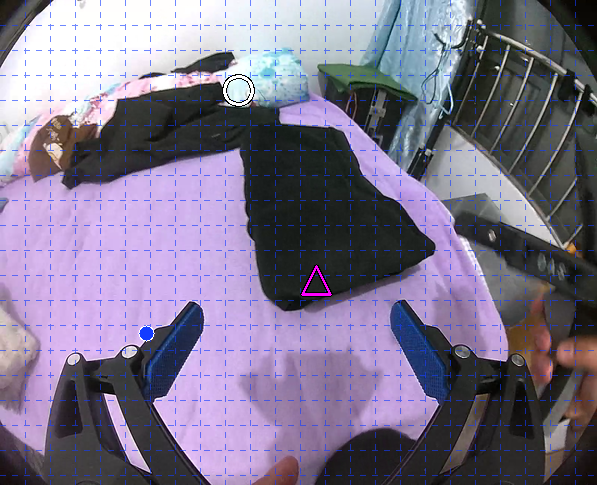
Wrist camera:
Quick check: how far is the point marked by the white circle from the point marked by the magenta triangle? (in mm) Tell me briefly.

Best guess: 800mm.

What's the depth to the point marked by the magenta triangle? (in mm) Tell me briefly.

298mm from the camera.

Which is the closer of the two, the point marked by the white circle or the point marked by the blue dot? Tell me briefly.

It looks like the point marked by the blue dot is nearer.

